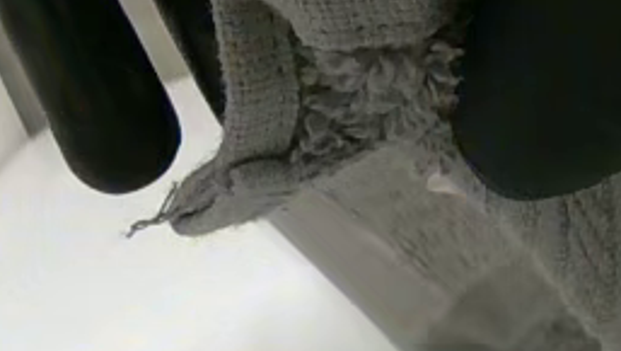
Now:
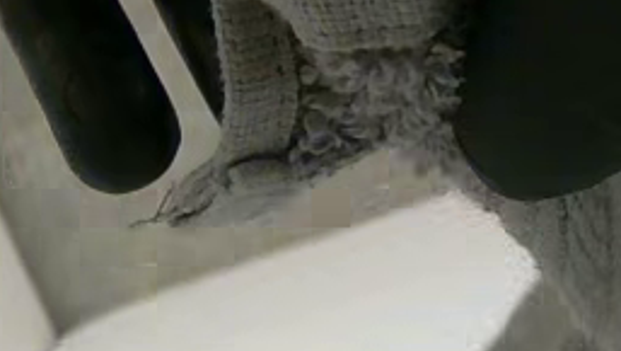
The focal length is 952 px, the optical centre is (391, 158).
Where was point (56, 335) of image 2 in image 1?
[28, 134]
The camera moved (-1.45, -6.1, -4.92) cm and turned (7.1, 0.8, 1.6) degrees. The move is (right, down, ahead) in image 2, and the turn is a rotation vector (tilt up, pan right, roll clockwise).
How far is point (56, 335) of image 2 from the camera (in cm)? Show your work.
Match in image 1: (28, 134)
Lens distortion: small
Without the rotation = (28, 134) rotated by (-7.1, -0.8, -1.6) degrees = (12, 263)
Shift in y = 263 - 335 = -72 px
Pixels from centre = 263 - 158 = 105 px
Depth = (focal length · move down - pixels from centre · move ahead) / shift = (952 · (-6.1) - 105 · (-4.92)) / (-72) = (-5807.2 - (-516.6)) / (-72) = -5290.6 / (-72) = 73.5 cm
